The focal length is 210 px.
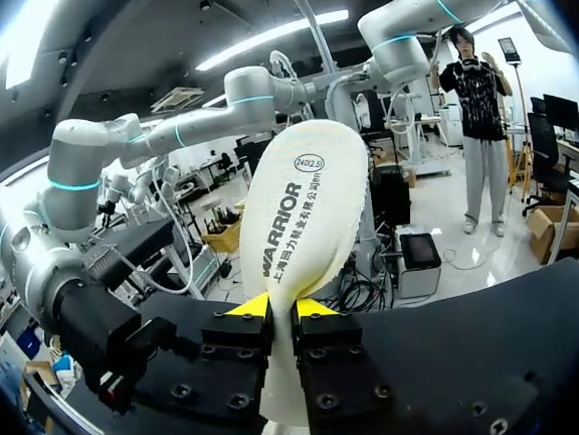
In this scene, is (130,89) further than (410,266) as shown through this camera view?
Yes

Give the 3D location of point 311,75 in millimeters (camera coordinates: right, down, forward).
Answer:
(556, -3498, 4371)

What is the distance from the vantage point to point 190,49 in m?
2.767

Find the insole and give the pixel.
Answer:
(303, 223)

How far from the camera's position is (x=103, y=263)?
798mm

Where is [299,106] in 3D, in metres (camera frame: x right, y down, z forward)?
(0.041, -0.450, 0.779)

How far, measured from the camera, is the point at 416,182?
2588 mm

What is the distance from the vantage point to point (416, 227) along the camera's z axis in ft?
3.811

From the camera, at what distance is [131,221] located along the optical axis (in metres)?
2.997

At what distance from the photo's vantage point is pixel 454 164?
2.717 m

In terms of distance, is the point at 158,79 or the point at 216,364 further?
the point at 158,79

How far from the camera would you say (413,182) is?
249.9cm

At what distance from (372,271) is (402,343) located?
0.975 meters

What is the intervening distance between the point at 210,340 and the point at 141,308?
0.595 m

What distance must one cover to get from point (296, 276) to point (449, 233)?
6.347 ft

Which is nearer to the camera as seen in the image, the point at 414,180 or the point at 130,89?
the point at 414,180

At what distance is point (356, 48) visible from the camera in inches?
148.51

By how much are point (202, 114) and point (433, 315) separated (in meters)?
0.630
